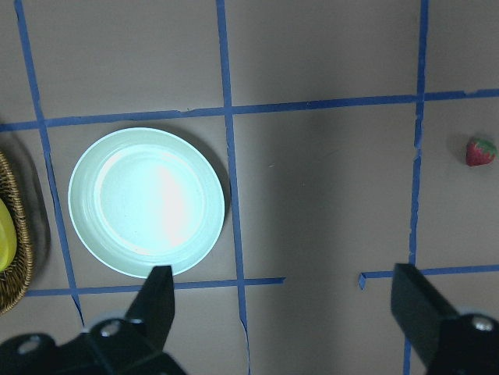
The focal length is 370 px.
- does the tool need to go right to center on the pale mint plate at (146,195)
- No
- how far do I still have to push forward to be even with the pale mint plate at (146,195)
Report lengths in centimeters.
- 31.1 centimeters in the pointing direction.
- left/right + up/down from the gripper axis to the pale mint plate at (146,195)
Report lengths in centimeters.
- You'd move 16.1 centimeters left and 3.9 centimeters down.
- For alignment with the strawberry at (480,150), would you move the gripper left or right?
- Going by the photo, right.
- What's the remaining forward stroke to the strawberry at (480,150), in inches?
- About 11.7 inches along the axis.
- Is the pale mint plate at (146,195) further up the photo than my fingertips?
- Yes.
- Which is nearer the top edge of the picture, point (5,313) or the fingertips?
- The fingertips are closer to the top edge than point (5,313).
